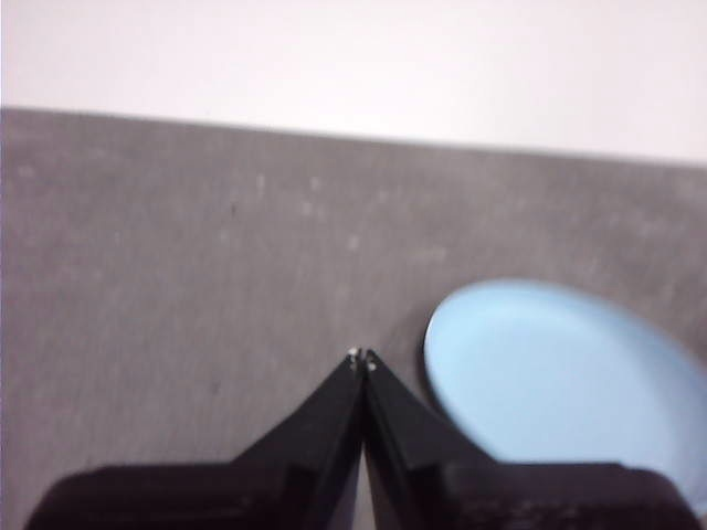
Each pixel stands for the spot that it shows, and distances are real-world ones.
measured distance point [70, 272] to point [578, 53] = 753 mm
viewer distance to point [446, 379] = 332 mm
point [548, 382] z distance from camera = 347 mm
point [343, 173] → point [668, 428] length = 448 mm
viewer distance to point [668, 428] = 327 mm
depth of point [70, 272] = 384 mm
